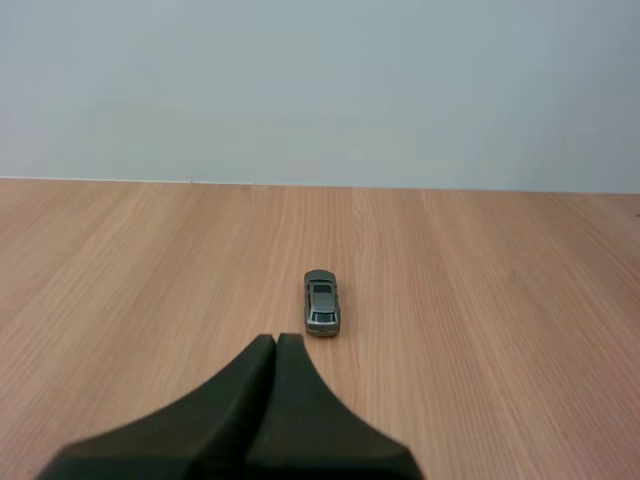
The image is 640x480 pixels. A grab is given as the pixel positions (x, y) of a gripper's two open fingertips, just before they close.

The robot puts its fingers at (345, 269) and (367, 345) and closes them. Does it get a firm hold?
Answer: No

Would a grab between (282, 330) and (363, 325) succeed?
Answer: Yes

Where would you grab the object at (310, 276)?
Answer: [[291, 306], [350, 304]]

